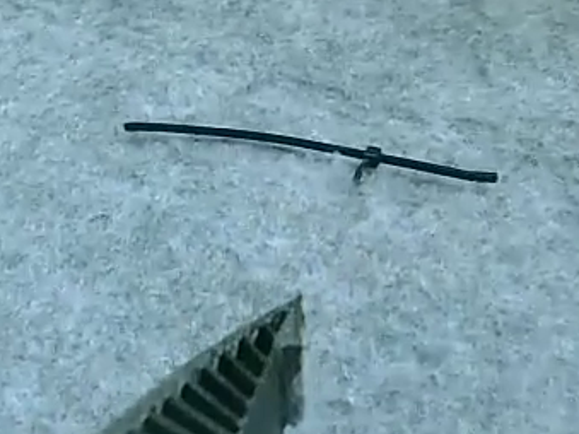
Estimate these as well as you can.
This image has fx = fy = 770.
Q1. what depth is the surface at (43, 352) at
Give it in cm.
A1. Maybe 20.2 centimeters.

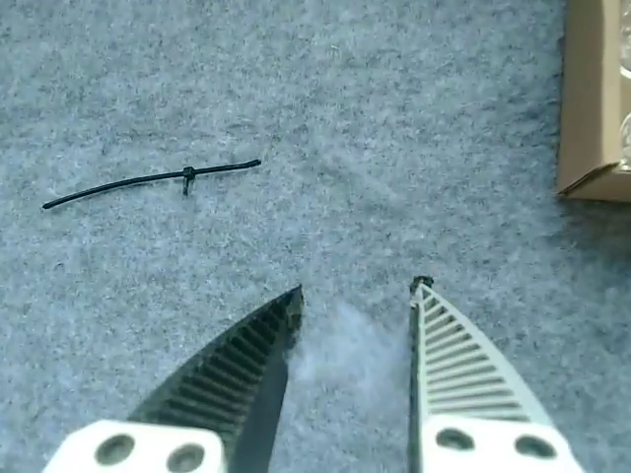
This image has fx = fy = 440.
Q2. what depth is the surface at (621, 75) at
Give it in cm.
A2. Maybe 14.0 centimeters.

